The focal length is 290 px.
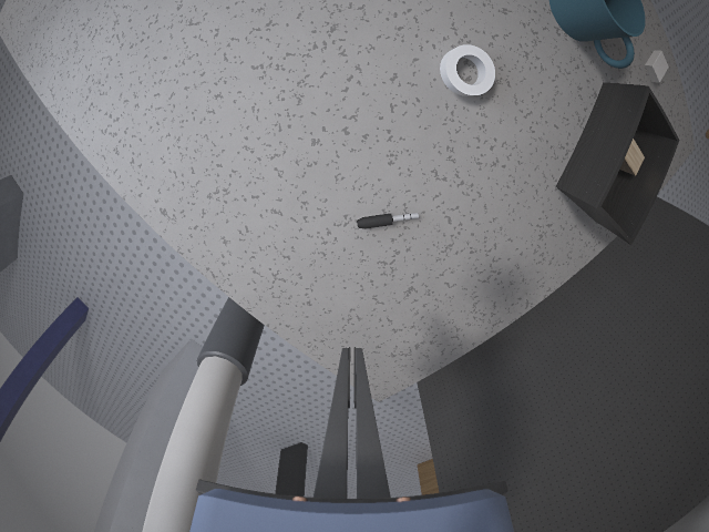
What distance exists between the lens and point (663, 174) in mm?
203

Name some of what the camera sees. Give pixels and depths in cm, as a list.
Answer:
- bin [609,152]: 21.5 cm
- plug [383,220]: 30.5 cm

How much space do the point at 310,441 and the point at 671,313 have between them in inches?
89.39

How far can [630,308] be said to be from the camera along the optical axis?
0.39 m

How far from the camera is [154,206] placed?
0.30m

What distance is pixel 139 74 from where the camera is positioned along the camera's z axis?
0.705 ft

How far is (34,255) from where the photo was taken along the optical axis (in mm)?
1081

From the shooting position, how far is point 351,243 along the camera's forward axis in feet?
1.09

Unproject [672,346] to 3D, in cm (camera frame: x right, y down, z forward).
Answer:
(56.9, 14.3, 27.6)

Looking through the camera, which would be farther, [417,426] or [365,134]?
[417,426]

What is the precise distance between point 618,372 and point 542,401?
162 millimetres

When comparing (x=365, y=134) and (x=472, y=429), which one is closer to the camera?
(x=365, y=134)

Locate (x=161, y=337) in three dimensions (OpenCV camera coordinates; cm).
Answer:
(-111.4, 41.2, 138.4)

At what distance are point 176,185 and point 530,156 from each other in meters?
0.41

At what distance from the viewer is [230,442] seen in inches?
79.22

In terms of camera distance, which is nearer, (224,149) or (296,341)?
(224,149)

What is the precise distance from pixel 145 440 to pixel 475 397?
1.24 metres

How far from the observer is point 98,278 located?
1.18 meters
